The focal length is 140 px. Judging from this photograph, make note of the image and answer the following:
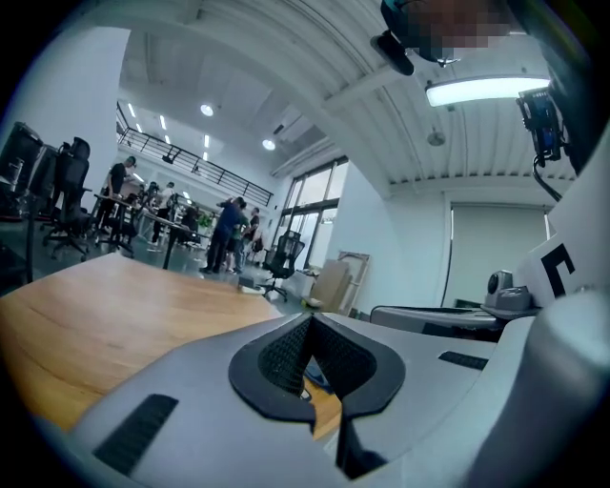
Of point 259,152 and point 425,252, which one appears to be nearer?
point 425,252

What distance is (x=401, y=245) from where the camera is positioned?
2.24 meters

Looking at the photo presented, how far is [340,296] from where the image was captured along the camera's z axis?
8.140ft

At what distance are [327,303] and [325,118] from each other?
2.80 metres

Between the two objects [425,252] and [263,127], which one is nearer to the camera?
[425,252]

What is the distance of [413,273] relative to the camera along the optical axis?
6.493 ft

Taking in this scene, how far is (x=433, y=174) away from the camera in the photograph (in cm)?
189.0

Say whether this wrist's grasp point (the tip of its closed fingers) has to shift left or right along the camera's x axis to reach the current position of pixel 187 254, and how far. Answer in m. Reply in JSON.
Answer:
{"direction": "left", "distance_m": 3.392}

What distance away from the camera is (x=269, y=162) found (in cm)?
637.7

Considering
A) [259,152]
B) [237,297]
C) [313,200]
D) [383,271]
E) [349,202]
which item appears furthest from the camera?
[259,152]

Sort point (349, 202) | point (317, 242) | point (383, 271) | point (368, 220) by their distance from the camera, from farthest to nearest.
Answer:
point (317, 242), point (349, 202), point (368, 220), point (383, 271)

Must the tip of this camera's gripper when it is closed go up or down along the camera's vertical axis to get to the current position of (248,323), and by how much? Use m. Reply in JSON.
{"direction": "down", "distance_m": 0.280}

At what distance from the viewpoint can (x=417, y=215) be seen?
215.0cm

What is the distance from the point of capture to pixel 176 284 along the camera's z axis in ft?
1.91

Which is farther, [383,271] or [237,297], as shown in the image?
[383,271]

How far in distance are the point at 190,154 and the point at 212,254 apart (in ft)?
17.89

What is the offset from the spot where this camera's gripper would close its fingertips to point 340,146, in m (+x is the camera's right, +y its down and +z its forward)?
(0.432, -1.392, 1.666)

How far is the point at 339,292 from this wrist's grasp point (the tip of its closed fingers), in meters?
2.61

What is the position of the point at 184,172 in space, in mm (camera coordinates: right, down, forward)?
(-5028, -2802, 4434)

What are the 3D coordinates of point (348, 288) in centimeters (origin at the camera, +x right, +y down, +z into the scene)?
(71.0, 83.6, 250.4)

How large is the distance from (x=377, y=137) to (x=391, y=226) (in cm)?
153.3

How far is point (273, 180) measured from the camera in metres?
6.60

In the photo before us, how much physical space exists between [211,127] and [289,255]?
634.8 cm

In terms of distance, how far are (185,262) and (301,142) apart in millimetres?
5627

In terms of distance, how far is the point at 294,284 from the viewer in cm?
301.7

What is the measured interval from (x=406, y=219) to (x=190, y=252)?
5592 mm

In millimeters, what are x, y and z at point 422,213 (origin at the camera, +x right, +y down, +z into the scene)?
(1950, -487, 2092)
